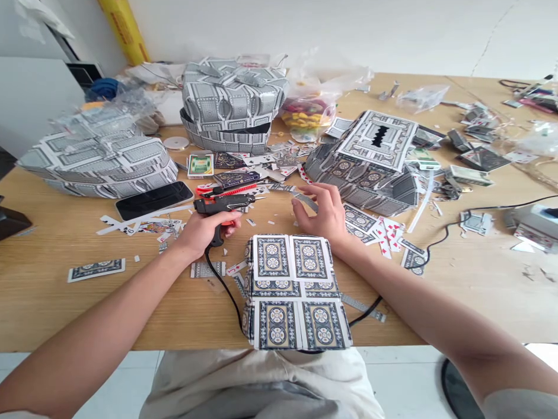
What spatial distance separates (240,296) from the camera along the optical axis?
29.2 centimetres

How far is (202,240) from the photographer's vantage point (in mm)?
265

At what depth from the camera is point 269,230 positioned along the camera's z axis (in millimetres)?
374

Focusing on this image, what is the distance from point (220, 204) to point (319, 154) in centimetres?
29.6

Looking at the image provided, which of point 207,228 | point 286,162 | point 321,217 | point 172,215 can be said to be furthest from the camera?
point 286,162

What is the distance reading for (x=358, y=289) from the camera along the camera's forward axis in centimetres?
33.8

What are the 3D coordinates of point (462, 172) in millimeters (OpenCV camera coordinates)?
(464, -126, 556)

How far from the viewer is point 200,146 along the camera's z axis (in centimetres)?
47.1

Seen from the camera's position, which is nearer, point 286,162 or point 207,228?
point 207,228

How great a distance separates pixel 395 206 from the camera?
1.330 ft

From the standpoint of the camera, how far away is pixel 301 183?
0.46 m

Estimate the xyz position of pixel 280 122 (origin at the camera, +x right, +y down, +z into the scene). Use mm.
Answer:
(2, -339, 554)

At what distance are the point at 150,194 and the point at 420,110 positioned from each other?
969 mm

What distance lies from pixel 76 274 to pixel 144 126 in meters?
0.49

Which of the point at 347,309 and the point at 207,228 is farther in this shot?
the point at 347,309

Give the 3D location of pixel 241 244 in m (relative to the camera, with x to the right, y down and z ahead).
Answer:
(-0.073, 0.090, 0.347)

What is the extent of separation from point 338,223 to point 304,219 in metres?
0.05

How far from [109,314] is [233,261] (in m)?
0.19

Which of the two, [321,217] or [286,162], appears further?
[286,162]

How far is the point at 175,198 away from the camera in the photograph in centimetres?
43.1

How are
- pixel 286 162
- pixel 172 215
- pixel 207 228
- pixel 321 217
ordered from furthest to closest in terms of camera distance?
pixel 286 162
pixel 172 215
pixel 321 217
pixel 207 228

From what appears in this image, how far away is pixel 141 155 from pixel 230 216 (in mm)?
223

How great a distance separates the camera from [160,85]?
0.61m
